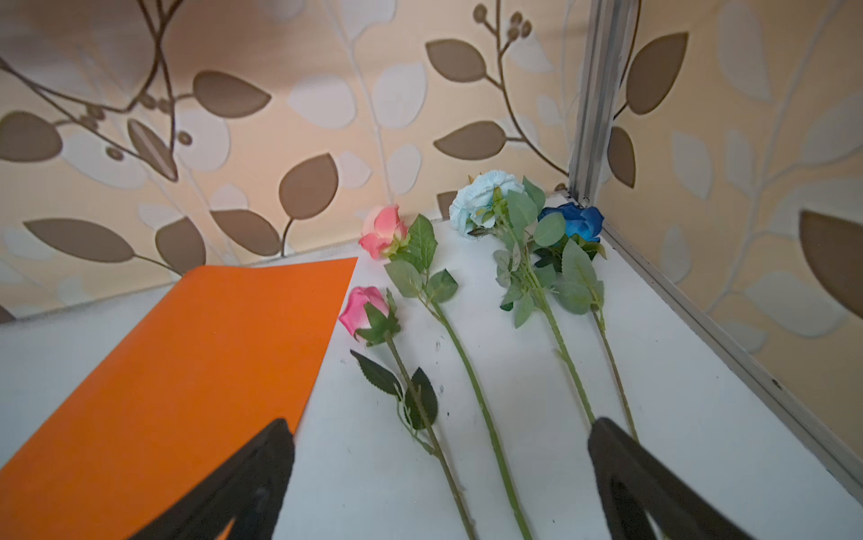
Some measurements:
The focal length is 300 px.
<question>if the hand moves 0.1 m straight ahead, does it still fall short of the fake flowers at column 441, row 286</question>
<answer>yes</answer>
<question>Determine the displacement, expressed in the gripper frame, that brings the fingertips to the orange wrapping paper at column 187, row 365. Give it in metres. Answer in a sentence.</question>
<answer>Go 0.284 m to the left, 0.162 m down and 0.197 m forward.</answer>
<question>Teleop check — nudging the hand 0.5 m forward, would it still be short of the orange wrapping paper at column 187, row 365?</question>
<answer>no</answer>
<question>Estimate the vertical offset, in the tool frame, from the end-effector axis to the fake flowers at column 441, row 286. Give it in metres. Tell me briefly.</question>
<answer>Go 0.092 m down.</answer>
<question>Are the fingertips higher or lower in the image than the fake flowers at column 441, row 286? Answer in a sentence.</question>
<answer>The fingertips are lower in the image.</answer>
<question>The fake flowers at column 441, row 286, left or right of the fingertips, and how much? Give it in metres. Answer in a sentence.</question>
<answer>The sideways correction needed to align the end effector with the fake flowers at column 441, row 286 is 0.005 m to the right.</answer>
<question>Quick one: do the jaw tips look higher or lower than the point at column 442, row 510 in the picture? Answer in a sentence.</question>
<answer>In the picture, the jaw tips appear higher than the point at column 442, row 510.</answer>
